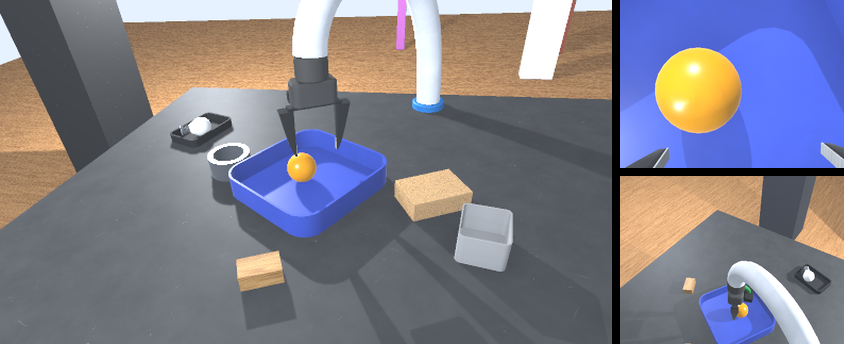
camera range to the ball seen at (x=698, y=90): 11.5 centimeters.
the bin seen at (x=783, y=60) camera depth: 17.9 centimeters.
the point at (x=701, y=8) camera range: 17.1 centimeters.
